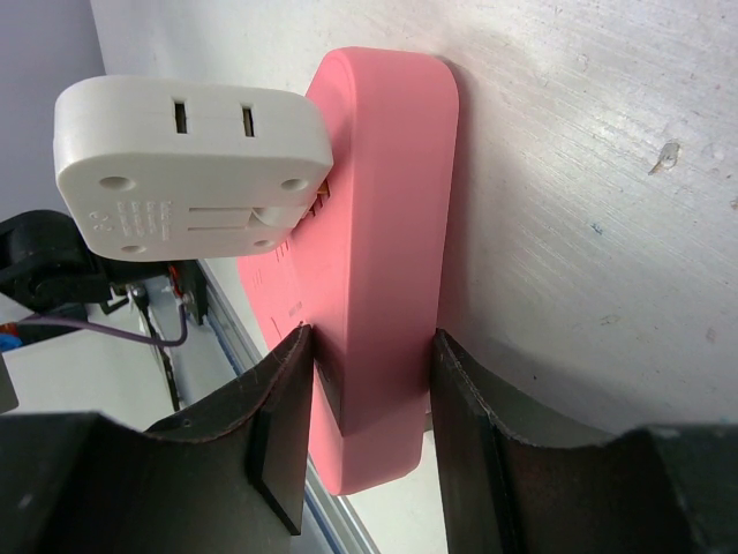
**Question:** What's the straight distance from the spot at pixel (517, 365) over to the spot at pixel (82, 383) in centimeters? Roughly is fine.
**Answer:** 125 cm

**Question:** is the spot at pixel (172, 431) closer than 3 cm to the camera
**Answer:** no

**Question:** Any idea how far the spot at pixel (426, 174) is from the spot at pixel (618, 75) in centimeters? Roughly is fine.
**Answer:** 5 cm

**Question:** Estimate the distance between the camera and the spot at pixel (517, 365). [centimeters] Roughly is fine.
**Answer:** 13 cm

